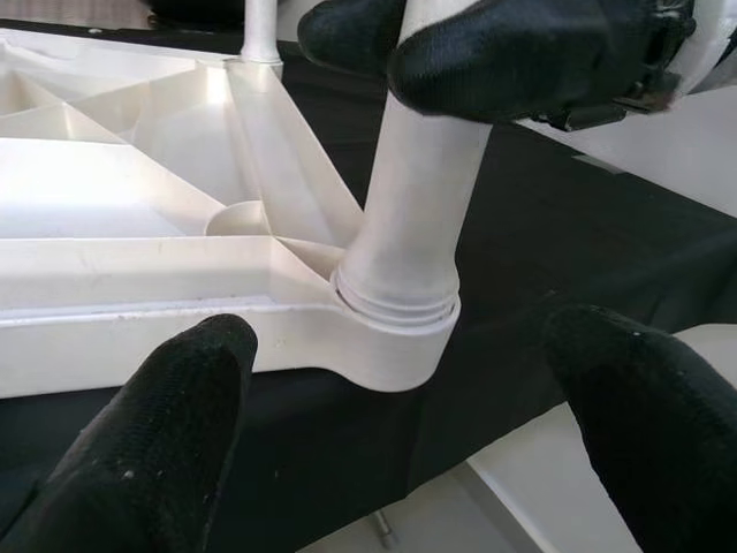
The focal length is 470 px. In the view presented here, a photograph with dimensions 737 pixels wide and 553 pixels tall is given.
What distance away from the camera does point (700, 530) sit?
6.0 centimetres

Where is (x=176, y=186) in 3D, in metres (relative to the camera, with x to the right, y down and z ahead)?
(-0.110, -0.051, 0.260)

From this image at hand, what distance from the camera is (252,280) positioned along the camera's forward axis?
8.54 inches

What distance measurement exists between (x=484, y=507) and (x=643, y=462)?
0.89m

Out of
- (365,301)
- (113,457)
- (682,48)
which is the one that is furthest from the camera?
(365,301)

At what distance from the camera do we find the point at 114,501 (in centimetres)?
5.3

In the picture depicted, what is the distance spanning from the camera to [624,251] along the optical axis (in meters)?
0.39

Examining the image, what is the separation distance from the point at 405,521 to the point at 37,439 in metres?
0.84

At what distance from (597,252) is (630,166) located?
0.27 metres

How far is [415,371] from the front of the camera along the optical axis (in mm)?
205

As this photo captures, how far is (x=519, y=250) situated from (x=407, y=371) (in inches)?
7.44

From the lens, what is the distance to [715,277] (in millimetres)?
471

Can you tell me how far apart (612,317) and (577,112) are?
0.09 m

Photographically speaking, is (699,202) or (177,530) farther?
(699,202)

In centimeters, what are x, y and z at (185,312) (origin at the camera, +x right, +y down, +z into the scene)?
(-7.2, 1.3, 17.8)

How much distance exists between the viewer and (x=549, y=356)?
9.8 centimetres

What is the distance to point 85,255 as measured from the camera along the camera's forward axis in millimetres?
195

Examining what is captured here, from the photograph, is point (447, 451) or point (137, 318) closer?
point (137, 318)

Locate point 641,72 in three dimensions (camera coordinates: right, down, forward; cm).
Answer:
(7.7, -5.9, 13.5)

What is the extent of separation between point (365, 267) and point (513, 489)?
768 millimetres

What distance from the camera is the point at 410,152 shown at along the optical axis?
0.16 metres

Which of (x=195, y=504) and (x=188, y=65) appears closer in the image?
(x=195, y=504)

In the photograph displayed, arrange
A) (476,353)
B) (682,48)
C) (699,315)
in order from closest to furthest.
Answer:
1. (682,48)
2. (476,353)
3. (699,315)
